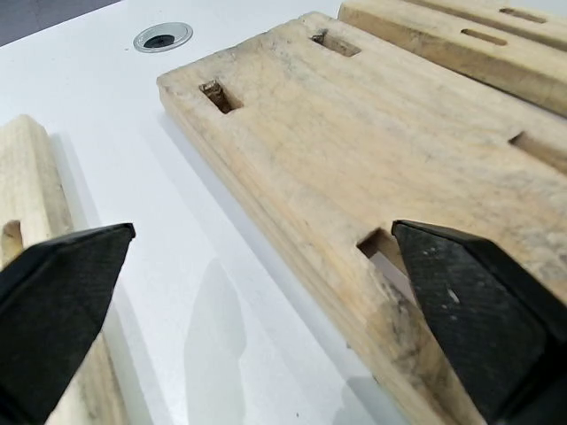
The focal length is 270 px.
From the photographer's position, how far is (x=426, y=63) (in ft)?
0.582

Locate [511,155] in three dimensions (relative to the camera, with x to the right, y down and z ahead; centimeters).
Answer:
(11.0, -3.4, 12.9)

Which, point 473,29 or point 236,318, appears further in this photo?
point 473,29

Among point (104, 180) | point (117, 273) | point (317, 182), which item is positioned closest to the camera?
point (117, 273)

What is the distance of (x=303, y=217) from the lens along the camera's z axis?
117mm

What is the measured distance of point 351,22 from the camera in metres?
0.246

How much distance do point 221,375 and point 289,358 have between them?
0.028 m

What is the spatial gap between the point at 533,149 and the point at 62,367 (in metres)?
0.209

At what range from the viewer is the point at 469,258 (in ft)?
0.201

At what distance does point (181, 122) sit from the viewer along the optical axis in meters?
0.182

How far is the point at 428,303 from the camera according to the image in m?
0.075

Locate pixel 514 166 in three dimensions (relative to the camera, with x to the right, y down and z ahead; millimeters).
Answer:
(108, -27, 125)

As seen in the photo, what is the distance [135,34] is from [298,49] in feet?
0.726

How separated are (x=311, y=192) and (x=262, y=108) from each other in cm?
7.2

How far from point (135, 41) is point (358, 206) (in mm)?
320

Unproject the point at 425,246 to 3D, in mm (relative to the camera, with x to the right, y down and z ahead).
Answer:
(40, 6, 77)

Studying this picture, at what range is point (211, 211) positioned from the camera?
0.499 feet

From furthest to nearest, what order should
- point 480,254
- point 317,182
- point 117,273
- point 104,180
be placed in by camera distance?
1. point 104,180
2. point 317,182
3. point 117,273
4. point 480,254

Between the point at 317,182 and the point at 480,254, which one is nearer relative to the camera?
the point at 480,254

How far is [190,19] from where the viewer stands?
30.6 cm

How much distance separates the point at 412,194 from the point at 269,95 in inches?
4.22

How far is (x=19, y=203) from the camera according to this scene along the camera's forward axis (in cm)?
14.1

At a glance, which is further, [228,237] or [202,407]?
[228,237]
